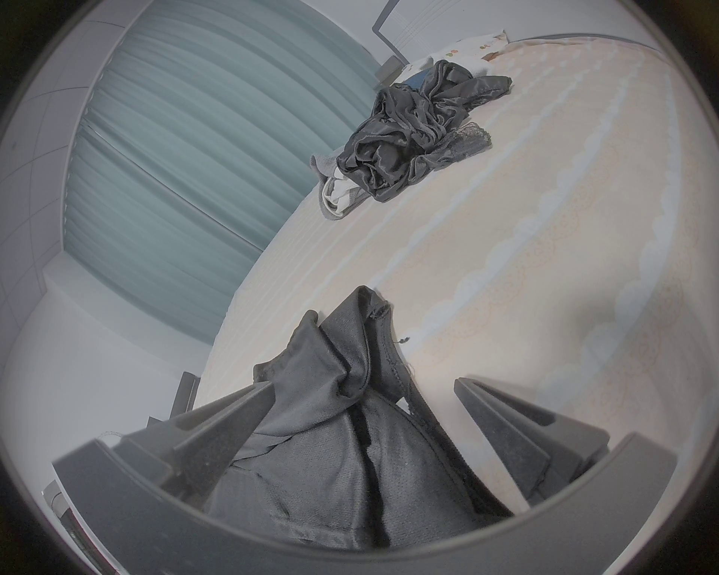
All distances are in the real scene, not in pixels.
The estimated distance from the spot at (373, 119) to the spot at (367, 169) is 4.7 inches.
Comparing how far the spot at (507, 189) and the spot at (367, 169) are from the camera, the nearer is the spot at (507, 189).
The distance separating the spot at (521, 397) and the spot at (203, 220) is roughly 73.1 inches.
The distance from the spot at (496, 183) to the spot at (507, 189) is 0.6 inches.
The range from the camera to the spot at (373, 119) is 10.6 inches.
